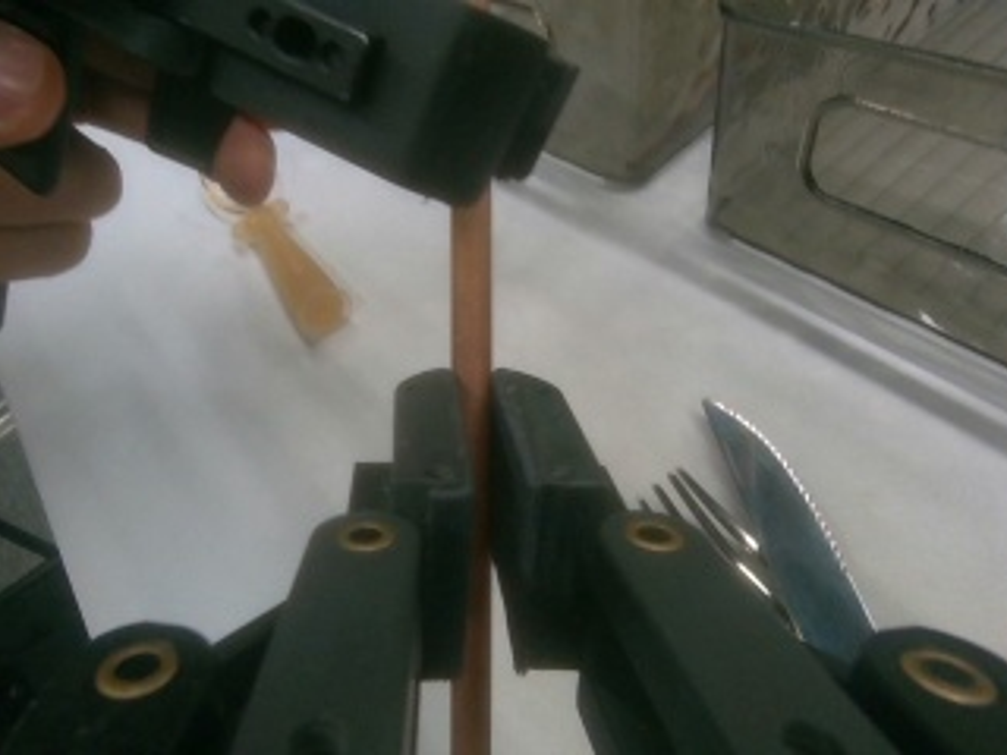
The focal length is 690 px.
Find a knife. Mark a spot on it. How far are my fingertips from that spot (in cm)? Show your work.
Where the fingertips would meet: pixel (465, 417), depth: about 11.2 cm
Knife: pixel (797, 548), depth: about 15.9 cm
Ahead = object depth - fingertip depth = 15.9 - 11.2 = 4.7 cm
Right of the fingertips: about 8.1 cm
Down from the fingertips: about 3.4 cm
Total distance = sqrt(ahead^2 + right^2 + down^2) = sqrt(4.7^2 + 8.1^2 + 3.4^2) = 10.0 cm
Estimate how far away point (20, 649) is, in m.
0.335
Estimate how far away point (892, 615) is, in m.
0.154
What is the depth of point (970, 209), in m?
0.162
